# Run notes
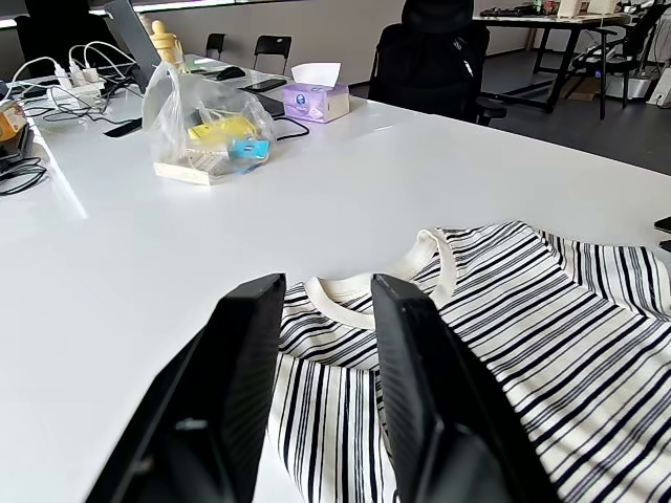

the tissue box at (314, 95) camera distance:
67.2 centimeters.
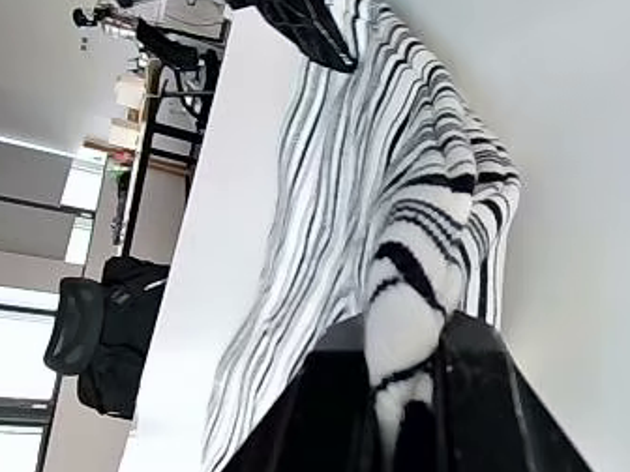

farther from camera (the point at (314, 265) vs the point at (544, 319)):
The point at (314, 265).
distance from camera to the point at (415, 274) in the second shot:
8.9 centimeters.
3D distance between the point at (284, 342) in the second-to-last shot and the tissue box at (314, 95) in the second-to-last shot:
60.1 centimeters.
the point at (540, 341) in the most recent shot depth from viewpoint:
12.6 centimeters.
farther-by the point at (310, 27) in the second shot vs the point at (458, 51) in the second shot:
8.2 centimeters.
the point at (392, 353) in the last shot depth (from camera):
7.0 centimeters.
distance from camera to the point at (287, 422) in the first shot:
19.5 centimeters.
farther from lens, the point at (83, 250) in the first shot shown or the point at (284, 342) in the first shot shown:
The point at (83, 250) in the first shot shown.
